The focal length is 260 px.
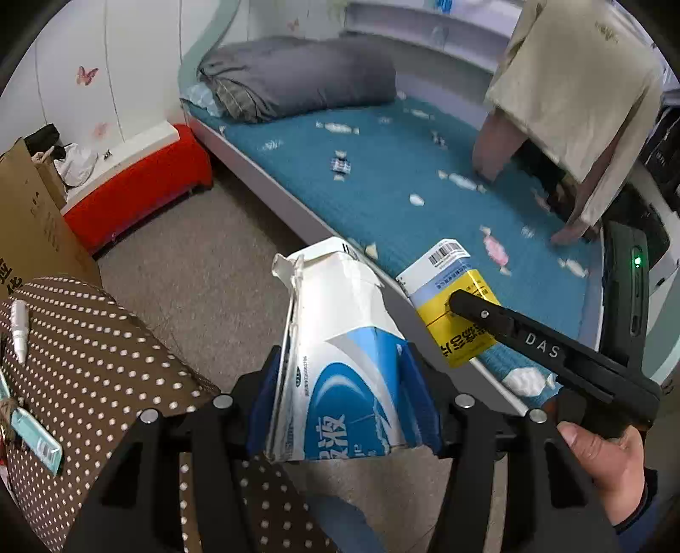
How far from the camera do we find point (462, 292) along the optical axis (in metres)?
0.184

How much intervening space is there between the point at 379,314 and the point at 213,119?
3.985 feet

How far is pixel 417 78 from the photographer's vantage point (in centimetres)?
120.8

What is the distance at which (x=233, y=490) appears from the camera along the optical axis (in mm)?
41

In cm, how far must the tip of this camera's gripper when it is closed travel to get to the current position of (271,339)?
79.5

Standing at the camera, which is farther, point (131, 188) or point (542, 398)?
point (131, 188)

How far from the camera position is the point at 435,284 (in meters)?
0.205

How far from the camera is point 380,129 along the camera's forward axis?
0.929 m

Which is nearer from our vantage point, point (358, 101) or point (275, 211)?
point (275, 211)

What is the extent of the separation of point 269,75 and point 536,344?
111.0cm

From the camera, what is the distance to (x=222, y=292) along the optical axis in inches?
36.92

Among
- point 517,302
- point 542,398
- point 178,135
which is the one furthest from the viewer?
point 178,135

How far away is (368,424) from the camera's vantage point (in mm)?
85

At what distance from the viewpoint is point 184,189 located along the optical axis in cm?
109.7

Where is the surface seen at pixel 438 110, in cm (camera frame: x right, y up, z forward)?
(57.2, 102.7, 122.8)

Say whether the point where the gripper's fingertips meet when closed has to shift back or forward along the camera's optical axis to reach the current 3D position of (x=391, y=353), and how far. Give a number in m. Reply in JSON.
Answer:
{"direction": "back", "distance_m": 0.023}

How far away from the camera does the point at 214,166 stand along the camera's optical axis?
1.294 metres

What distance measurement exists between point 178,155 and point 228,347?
2.976ft

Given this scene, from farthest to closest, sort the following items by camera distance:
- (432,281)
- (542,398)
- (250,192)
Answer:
(250,192) > (542,398) > (432,281)

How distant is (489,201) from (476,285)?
73.4 cm

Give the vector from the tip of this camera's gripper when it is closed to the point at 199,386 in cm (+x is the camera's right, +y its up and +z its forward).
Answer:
(-8.7, -2.8, 0.4)

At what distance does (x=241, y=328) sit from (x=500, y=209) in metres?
0.984

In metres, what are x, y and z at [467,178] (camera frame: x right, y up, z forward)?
(0.448, 0.379, 0.805)

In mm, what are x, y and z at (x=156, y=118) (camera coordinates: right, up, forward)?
(-1016, 904, 943)

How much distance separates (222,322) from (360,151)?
770mm

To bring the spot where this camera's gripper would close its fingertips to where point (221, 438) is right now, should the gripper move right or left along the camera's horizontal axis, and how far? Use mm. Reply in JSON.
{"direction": "left", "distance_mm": 32}
